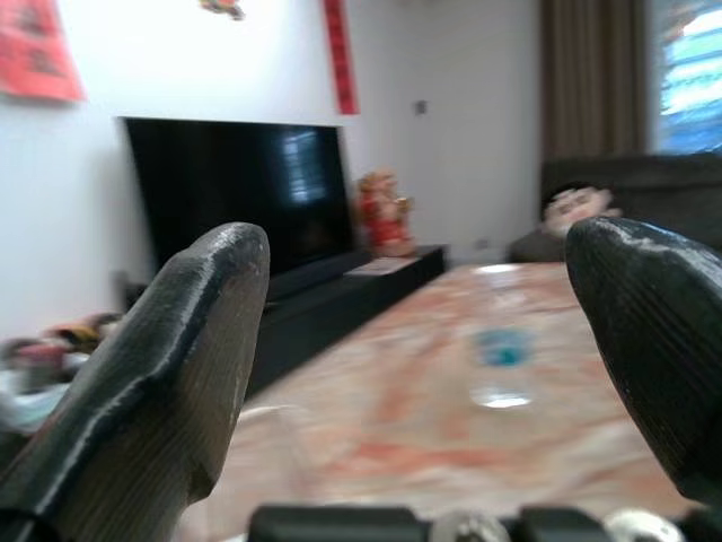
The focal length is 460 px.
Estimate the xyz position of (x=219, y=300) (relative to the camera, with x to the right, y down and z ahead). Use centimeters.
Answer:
(-2.0, 0.5, 6.7)

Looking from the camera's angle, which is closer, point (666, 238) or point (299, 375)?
point (666, 238)

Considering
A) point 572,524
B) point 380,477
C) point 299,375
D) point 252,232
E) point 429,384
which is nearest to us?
point 572,524

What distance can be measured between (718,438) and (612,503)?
1.019 feet

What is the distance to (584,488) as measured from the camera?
327 millimetres

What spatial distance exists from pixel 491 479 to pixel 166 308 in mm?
352

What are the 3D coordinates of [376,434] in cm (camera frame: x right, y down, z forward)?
(1.7, 16.0, 43.6)

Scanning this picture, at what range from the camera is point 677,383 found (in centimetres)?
6.6

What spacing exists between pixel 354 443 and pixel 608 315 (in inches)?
15.01

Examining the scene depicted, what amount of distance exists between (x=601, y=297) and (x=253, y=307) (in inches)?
2.51

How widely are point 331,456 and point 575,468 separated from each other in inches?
7.90

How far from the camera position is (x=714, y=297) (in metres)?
0.061

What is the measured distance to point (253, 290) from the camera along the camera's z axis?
8.4cm

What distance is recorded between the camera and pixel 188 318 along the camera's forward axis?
62 mm

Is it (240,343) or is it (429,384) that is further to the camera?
(429,384)

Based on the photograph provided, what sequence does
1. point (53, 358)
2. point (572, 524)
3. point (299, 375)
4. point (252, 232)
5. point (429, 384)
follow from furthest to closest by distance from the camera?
point (53, 358) > point (299, 375) > point (429, 384) > point (252, 232) > point (572, 524)

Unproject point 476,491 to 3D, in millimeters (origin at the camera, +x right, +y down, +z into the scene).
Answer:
(88, 168, 340)

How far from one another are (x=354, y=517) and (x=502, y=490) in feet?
1.117

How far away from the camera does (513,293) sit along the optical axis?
2.713ft

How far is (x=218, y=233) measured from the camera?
0.274 feet

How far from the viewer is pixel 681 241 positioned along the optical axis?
7.3 cm

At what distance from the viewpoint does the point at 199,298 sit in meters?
0.064

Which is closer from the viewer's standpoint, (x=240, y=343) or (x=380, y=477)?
(x=240, y=343)
